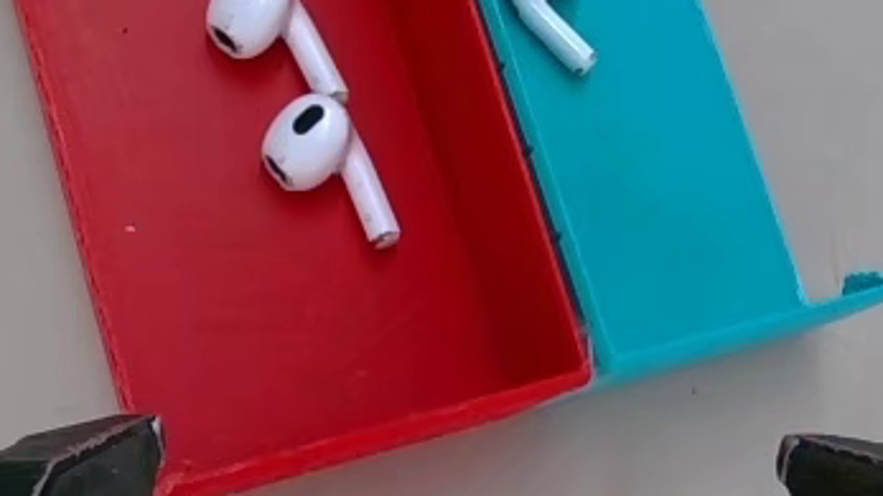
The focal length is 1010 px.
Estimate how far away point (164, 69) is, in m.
0.189
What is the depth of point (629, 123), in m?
0.219
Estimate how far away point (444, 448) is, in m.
0.190
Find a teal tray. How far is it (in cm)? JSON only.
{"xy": [667, 230], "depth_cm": 21.5}
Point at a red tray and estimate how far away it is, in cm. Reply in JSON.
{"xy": [291, 349], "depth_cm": 18.4}
